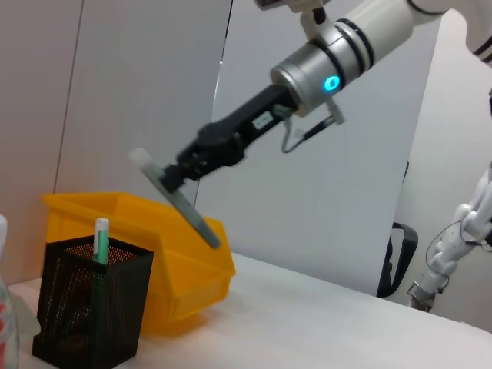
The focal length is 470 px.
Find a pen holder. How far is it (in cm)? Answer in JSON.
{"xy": [91, 305], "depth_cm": 41.5}
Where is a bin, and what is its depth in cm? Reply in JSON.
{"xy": [192, 273], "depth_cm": 63.0}
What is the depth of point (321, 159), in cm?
91.5
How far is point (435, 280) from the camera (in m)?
1.953
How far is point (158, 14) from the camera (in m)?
0.738
